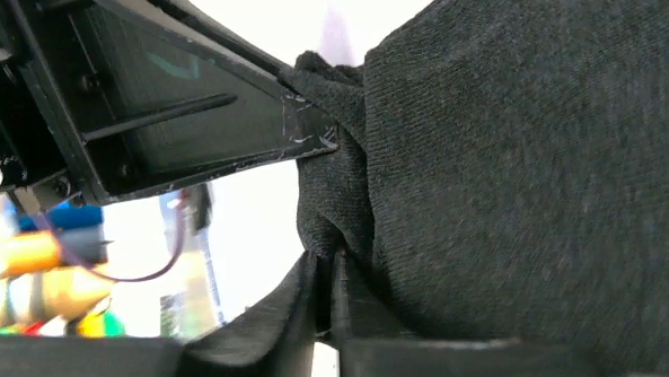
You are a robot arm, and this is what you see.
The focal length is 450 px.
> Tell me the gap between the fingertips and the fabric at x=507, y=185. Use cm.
7.1
